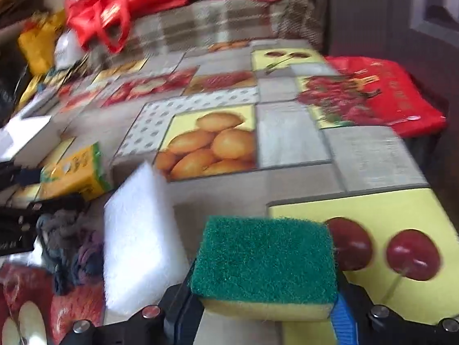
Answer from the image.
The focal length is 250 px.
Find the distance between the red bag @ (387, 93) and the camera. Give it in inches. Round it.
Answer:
20 in
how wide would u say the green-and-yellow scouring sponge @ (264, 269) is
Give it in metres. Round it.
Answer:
0.06 m
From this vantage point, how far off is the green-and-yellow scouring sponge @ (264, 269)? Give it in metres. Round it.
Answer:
0.10 m
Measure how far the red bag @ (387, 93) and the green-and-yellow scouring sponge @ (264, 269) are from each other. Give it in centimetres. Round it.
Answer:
56 cm
